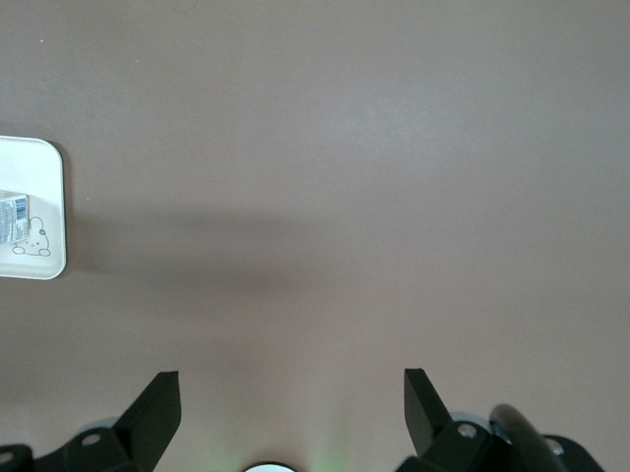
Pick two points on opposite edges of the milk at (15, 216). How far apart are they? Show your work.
Physical size ≈ 7.7 cm
Opposite edges: (15, 193), (15, 243)
Size in pixels = 243 − 193 = 50 px
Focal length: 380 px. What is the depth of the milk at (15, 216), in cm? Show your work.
Depth = focal length × physical size ÷ size in pixels = 380 × 7.7 ÷ 50 = 58.5 cm
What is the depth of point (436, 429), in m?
0.114
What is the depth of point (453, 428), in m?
0.107
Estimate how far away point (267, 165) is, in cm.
57.8
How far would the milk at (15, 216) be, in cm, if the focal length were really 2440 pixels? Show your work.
Depth = focal length × physical size ÷ size in pixels = 2440 × 7.7 ÷ 50 = 375.8 cm
